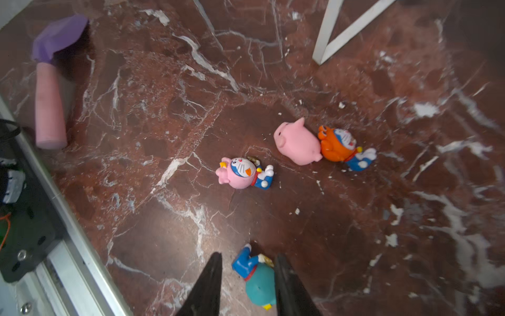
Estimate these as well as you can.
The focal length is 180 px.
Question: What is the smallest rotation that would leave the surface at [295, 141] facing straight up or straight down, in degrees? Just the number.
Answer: 14

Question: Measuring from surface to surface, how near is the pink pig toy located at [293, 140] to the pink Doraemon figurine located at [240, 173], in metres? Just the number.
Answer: 0.016

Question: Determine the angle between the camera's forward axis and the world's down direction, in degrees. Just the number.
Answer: 14

